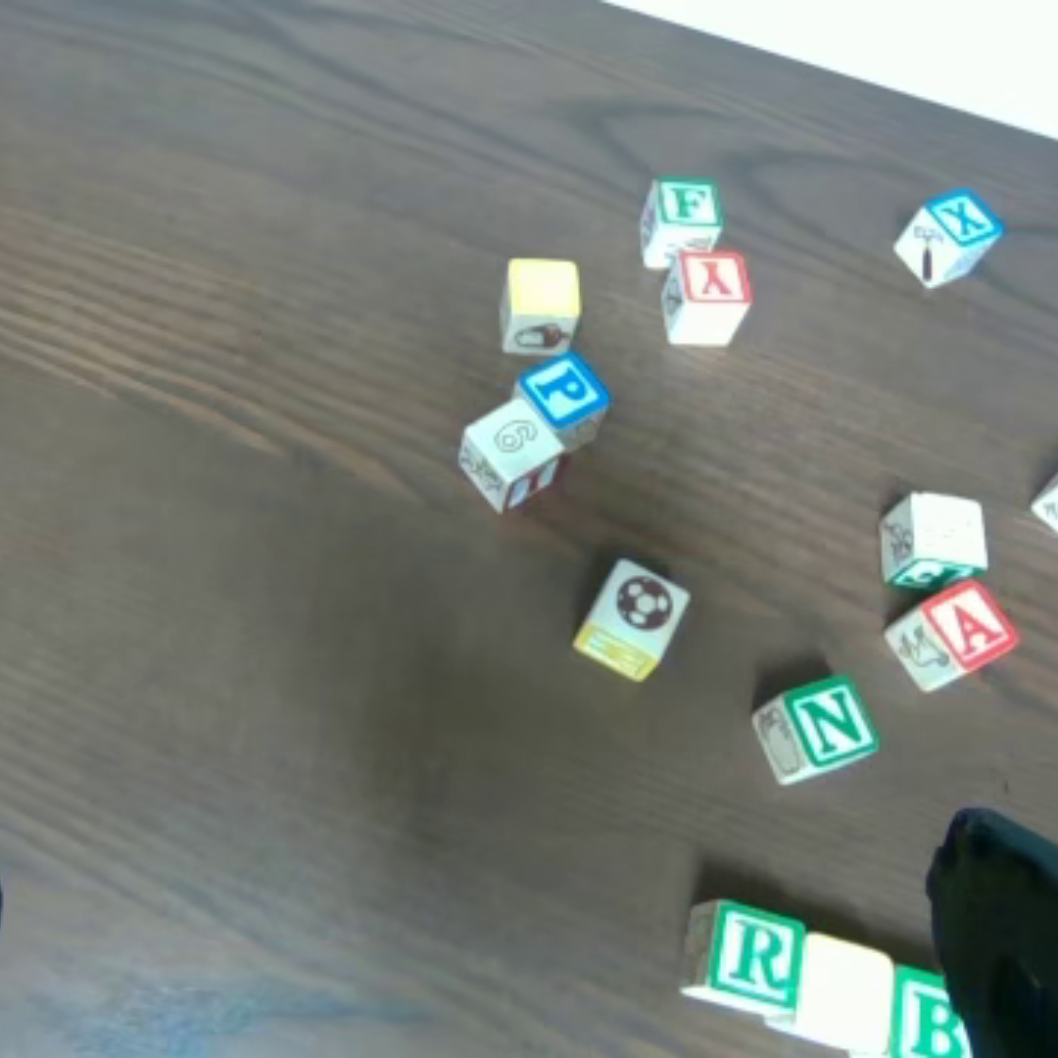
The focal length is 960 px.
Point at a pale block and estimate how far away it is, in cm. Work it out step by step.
Position in the image: (545, 280)
Edges: (504, 307), (580, 307)
Size in the image = 580 − 504 = 76 px
Real size ≈ 3.3 cm
Depth = focal length × real size / size in the image = 960 × 3.3 / 76 = 41.7 cm
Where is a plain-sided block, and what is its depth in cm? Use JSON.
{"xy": [930, 527], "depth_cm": 38.3}
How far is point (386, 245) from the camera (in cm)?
45.9
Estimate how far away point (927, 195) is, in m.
0.508
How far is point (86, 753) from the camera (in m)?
0.345
